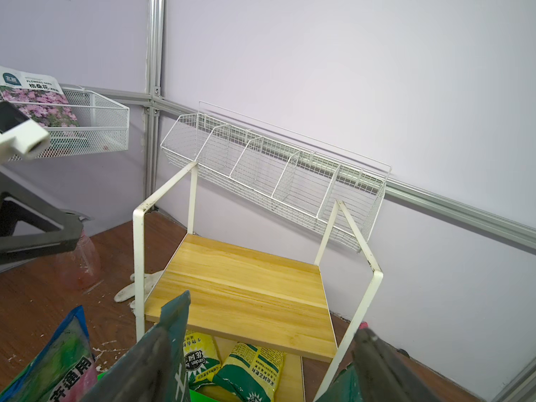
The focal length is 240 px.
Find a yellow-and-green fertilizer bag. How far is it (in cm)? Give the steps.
Position in the image: (248, 375)
Edge pixels: (217, 372), (277, 386)
Apparent size = √((277 − 217)² + (386 − 372)²) = 62 px
True size ≈ 11.3 cm
Depth = focal length × true size / apparent size = 240 × 11.3 / 62 = 43.7 cm
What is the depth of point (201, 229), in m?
0.867
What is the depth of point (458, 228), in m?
0.525
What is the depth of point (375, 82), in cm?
51.9
